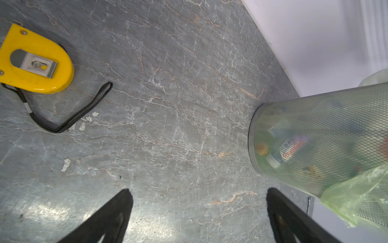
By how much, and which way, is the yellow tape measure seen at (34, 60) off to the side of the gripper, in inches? left 6.7in
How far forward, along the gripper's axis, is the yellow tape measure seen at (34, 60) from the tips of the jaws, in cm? 9.2cm
